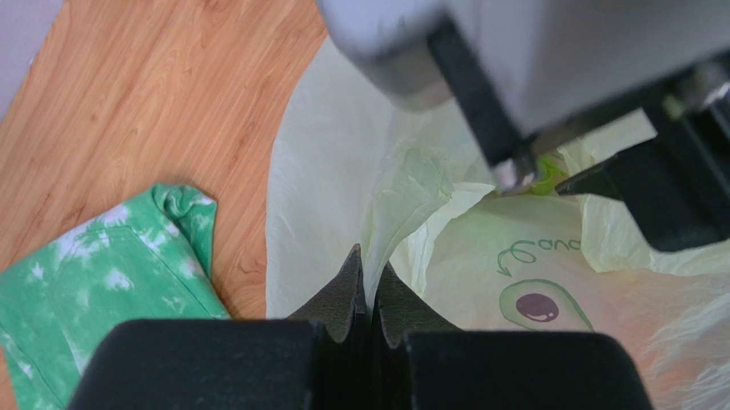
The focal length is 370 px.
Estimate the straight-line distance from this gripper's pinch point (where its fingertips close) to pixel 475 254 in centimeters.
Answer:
13.8

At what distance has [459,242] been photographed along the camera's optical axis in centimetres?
27.2

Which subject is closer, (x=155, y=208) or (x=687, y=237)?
(x=687, y=237)

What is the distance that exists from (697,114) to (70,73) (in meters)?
0.536

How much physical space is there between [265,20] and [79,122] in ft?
0.784

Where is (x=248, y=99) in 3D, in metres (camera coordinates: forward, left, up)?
(0.383, 0.126, 0.113)

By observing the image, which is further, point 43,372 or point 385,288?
point 43,372

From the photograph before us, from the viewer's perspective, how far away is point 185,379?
30mm

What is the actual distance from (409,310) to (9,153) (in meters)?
0.545

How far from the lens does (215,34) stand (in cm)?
38.5

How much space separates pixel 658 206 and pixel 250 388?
93mm

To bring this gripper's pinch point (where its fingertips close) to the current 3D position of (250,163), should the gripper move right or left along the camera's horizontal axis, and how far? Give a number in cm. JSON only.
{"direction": "left", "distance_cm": 12.3}

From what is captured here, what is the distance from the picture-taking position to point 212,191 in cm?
39.0

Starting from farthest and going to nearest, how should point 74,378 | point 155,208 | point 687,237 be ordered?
point 74,378
point 155,208
point 687,237

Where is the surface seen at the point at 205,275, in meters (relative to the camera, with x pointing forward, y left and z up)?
(0.388, 0.173, -0.071)

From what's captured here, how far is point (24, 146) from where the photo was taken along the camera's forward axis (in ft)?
1.367

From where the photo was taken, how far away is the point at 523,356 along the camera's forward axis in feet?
0.103

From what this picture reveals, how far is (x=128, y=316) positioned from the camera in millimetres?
371

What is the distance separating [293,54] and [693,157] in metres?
0.364

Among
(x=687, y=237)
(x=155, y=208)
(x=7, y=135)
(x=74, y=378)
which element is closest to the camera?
(x=687, y=237)

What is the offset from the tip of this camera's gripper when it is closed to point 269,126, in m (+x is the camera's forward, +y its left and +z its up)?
(0.232, 0.103, 0.103)

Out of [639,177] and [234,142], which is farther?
[234,142]

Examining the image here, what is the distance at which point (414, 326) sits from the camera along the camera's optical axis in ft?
0.245

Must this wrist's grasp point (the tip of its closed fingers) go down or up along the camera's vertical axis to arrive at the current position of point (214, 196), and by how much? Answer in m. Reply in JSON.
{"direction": "up", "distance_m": 0.031}

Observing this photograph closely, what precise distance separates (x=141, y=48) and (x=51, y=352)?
0.339 metres

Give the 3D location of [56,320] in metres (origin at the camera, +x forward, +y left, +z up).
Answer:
(0.389, 0.333, -0.120)

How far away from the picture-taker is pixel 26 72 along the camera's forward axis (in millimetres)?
413
